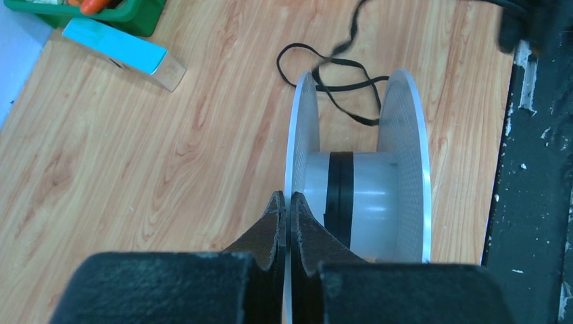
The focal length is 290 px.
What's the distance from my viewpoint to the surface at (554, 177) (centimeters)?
29.0 centimeters.
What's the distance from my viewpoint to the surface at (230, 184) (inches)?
14.3 inches.
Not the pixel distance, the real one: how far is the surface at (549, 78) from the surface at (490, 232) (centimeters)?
18.4 centimeters.
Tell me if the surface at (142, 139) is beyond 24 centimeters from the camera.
Yep.
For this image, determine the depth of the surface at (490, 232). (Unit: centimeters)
29.2 centimeters.
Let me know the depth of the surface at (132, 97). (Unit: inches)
17.0 inches.
